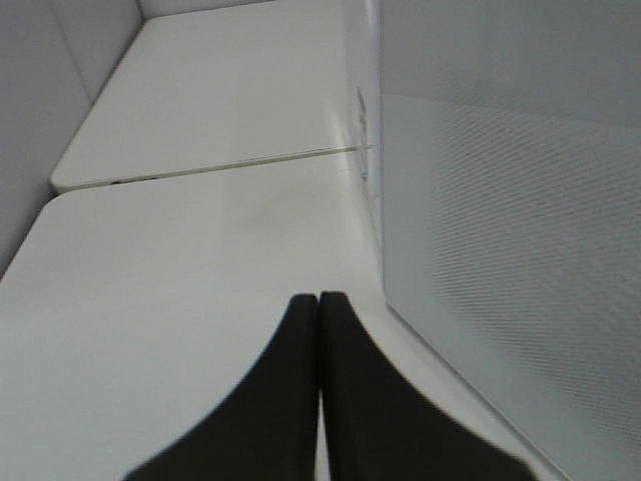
What's the distance to the point at (x=22, y=381) from the camera position? No need to be exact. -> Roughly 367 millimetres.
Depth ordering question: the point at (x=135, y=335) in front of the point at (x=61, y=221) relative to the camera? -> Yes.
distance camera the point at (x=390, y=181)
No need to be exact. -> Roughly 305 millimetres.
I wonder if the point at (x=401, y=304) is further away from the camera than the point at (x=442, y=146). -> Yes.
